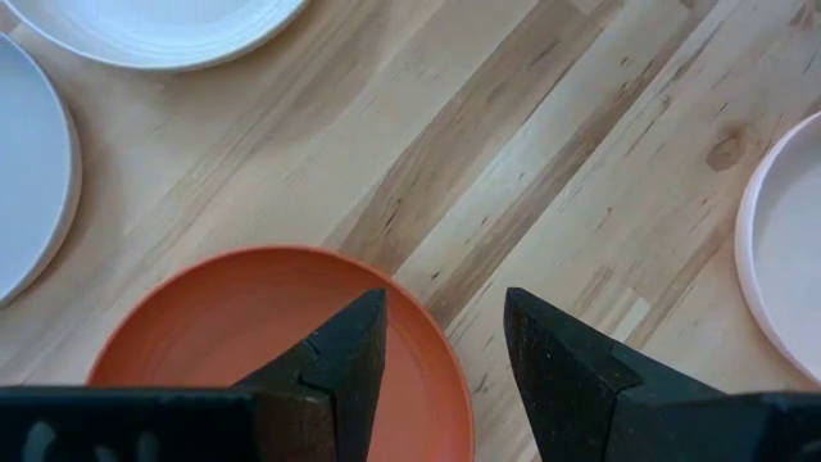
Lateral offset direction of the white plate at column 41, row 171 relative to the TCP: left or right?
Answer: Left
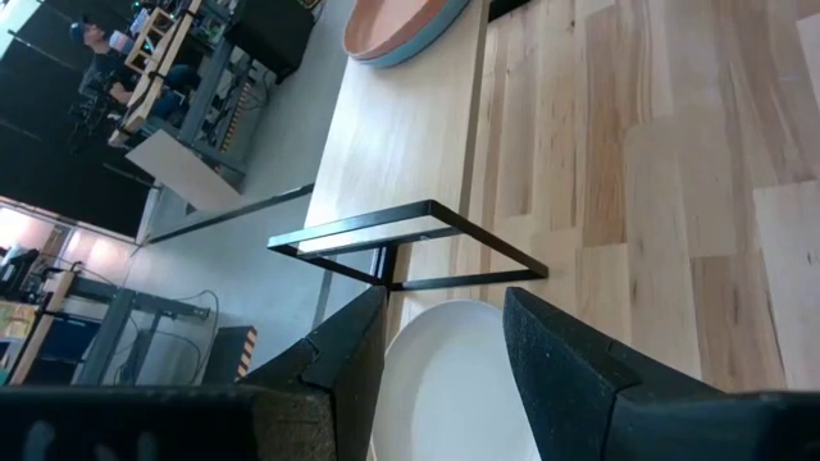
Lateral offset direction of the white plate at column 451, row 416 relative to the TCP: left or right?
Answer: Right
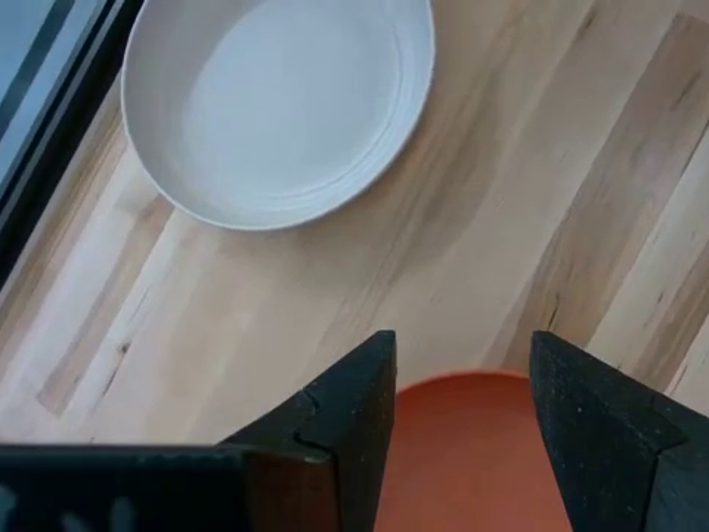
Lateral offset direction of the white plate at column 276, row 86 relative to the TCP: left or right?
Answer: Left
